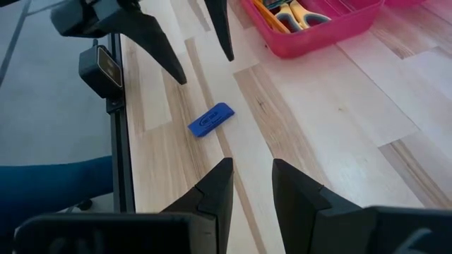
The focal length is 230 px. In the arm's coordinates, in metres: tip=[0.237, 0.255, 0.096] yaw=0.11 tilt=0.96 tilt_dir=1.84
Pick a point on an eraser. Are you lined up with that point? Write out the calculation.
Eraser: pixel (211, 119)
Going straight down, the gripper lands at: (270, 215)
Error right in the image ≈ -0.053 m
Error up in the image ≈ 0.102 m
Image right, in the arm's axes = (cos(yaw), sin(yaw)) = (cos(0.11), sin(0.11)) = (0.994, 0.110)
Image up, in the arm's axes = (-sin(yaw), cos(yaw)) = (-0.110, 0.994)
Move = error right × image right + error up × image up = -0.053 × (0.994, 0.110) + 0.102 × (-0.110, 0.994) = (-0.064, 0.096) m
Goal = tip + move = (0.237, 0.255) + (-0.064, 0.096) = (0.173, 0.351) m
Distance to move = √((-0.064)² + 0.096²) = 0.115 m
Lined up (within 0.02 m)? 0.115 ≥ 0.02, so no
